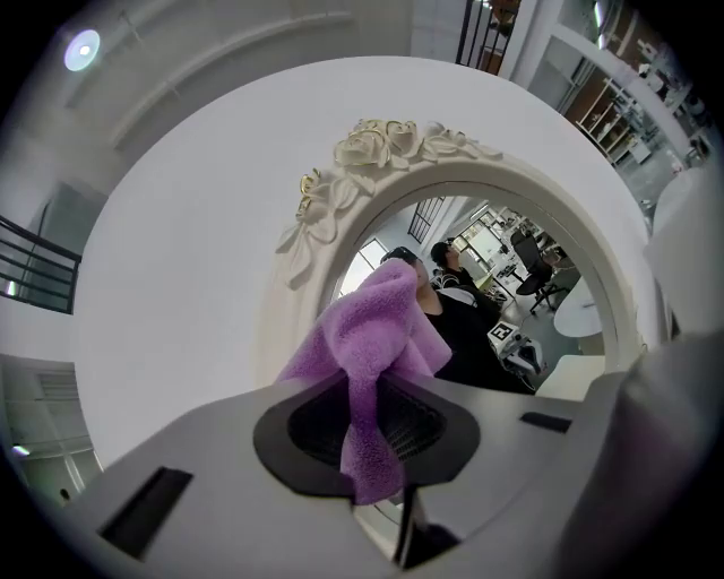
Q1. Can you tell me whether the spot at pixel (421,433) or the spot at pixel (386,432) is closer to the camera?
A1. the spot at pixel (421,433)

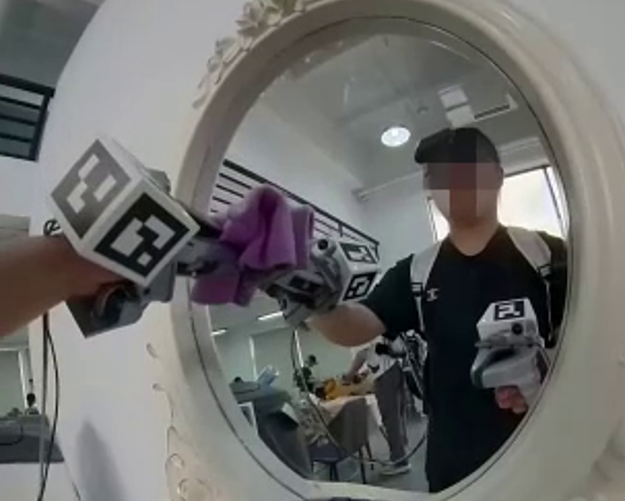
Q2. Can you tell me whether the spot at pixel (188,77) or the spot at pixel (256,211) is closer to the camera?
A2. the spot at pixel (256,211)

